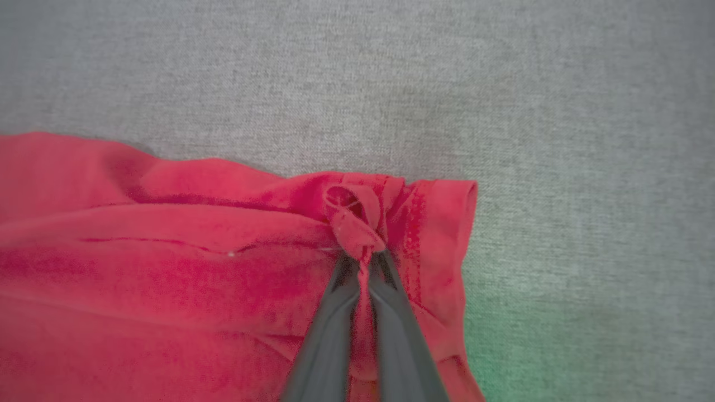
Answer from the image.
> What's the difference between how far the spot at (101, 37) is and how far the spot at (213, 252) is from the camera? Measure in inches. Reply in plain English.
I'd say 1.5 inches.
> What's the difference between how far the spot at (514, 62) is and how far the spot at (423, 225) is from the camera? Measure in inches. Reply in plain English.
I'd say 0.9 inches.
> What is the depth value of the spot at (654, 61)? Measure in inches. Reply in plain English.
4.5 inches.
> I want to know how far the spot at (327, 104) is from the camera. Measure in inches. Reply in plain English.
Around 4.7 inches.
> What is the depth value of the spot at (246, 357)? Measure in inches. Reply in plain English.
That's 3.9 inches.
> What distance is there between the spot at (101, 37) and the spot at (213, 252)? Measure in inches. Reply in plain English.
Straight line: 5.5 inches.
